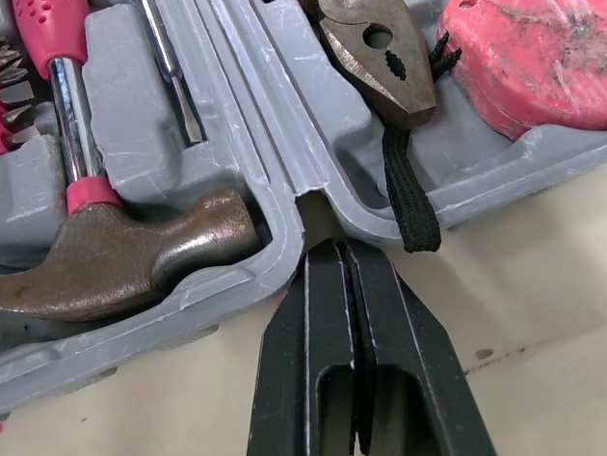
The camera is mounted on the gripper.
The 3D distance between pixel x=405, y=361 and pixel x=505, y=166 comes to 6 centimetres.
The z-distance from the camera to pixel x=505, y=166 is 9 centimetres.
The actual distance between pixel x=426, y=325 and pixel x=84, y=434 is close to 9 centimetres.
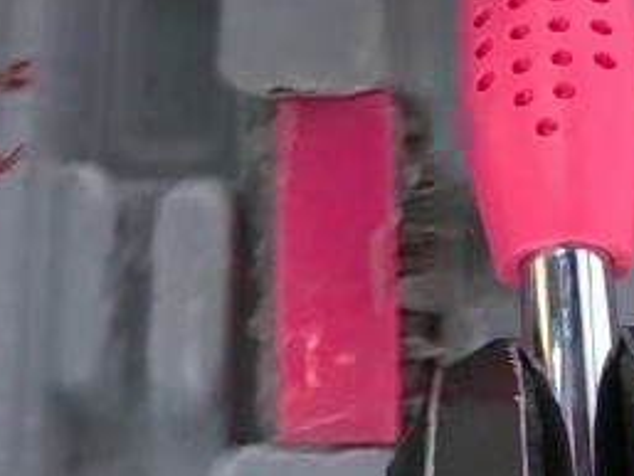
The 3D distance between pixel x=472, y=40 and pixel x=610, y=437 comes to 5 centimetres.
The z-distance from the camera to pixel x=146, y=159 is 14 centimetres.
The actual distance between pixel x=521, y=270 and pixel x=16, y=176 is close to 7 centimetres.
